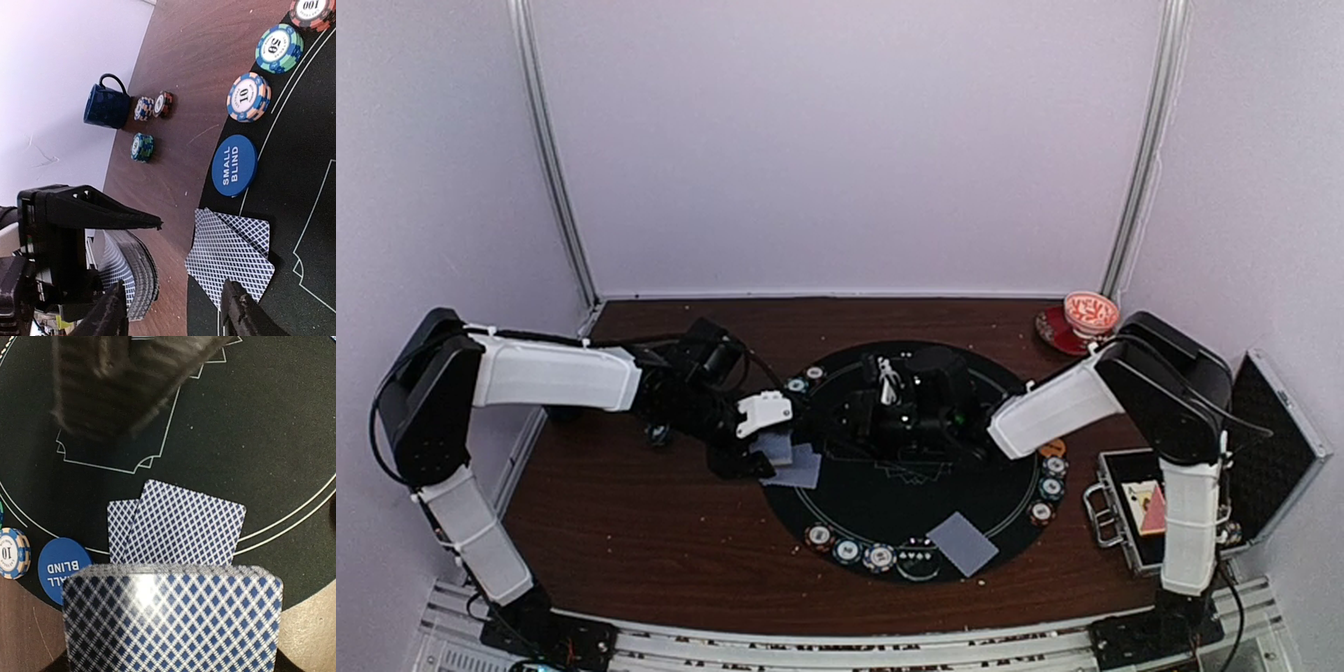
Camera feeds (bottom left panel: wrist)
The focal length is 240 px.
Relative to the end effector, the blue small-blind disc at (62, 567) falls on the left.
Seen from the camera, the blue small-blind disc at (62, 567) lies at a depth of 14.8 centimeters.
